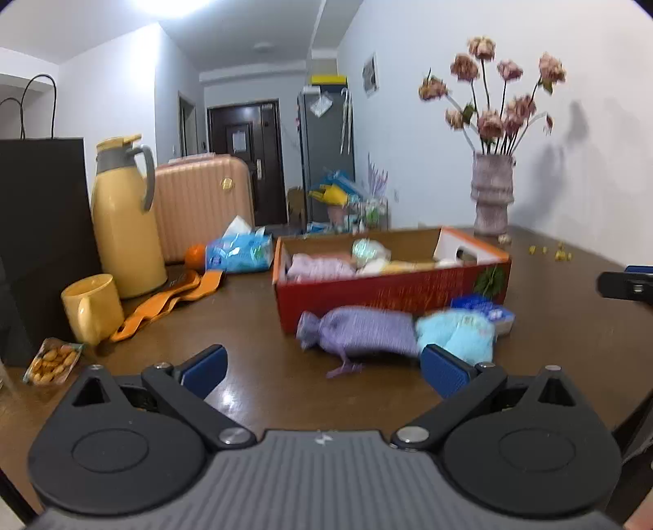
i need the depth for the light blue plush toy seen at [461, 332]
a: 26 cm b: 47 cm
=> a
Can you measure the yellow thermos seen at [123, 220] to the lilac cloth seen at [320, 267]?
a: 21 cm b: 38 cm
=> b
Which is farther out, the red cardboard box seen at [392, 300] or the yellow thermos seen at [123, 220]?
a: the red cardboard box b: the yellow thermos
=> b
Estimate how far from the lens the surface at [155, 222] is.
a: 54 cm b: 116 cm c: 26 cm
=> a
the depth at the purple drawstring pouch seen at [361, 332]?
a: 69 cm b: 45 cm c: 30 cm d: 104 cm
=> c
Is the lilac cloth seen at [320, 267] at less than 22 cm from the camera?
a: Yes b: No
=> b
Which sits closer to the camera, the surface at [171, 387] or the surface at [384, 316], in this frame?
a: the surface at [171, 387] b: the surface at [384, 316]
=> a
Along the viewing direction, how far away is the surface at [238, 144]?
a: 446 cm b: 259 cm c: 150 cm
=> a
